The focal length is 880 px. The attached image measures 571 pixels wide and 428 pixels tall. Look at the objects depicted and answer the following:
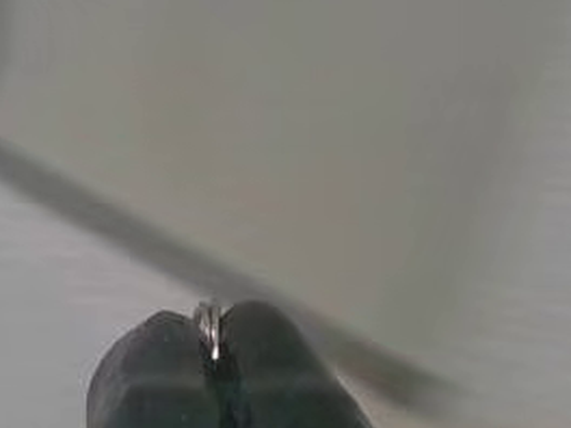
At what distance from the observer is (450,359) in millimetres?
147

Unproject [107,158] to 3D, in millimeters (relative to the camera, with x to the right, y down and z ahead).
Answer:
(-38, -12, 189)

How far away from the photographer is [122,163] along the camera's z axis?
186 mm

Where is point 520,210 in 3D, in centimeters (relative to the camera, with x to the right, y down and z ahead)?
(3.4, 0.0, 13.7)

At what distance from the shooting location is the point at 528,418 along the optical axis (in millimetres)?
142

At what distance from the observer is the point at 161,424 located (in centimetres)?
6.9

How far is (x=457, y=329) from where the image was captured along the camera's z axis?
14.6 cm

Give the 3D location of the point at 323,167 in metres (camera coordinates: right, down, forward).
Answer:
(0.006, -0.008, 0.155)

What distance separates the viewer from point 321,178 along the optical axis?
15.5 centimetres

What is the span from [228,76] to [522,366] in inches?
2.79

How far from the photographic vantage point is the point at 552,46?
0.131m

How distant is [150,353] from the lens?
0.277ft

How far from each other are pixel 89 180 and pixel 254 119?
0.163 ft

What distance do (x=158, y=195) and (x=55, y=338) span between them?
57 mm

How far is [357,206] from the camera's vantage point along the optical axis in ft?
0.498
